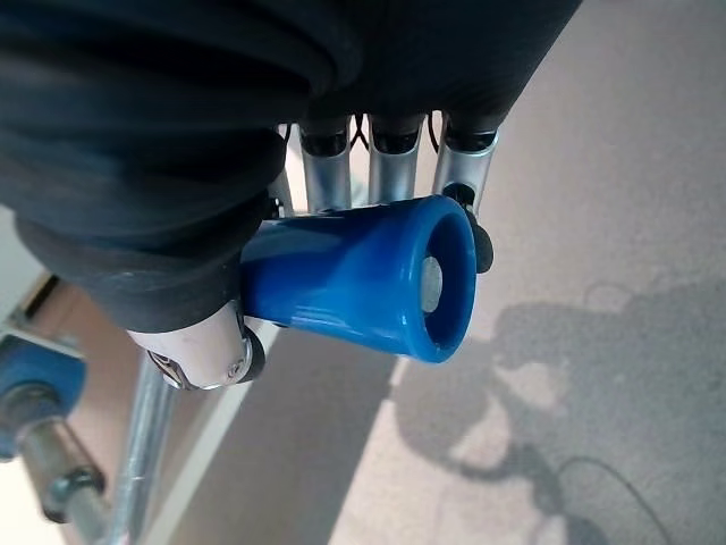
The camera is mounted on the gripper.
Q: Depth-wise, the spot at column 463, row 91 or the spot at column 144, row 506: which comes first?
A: the spot at column 463, row 91
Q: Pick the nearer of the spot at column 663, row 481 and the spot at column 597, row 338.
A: the spot at column 663, row 481
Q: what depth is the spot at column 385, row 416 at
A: 54.7 centimetres
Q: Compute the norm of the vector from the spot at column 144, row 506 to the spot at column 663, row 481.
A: 48.5 centimetres
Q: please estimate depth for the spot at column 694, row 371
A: 40.4 centimetres
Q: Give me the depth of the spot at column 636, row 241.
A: 49.9 centimetres
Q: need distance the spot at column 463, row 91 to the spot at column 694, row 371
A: 50.3 centimetres
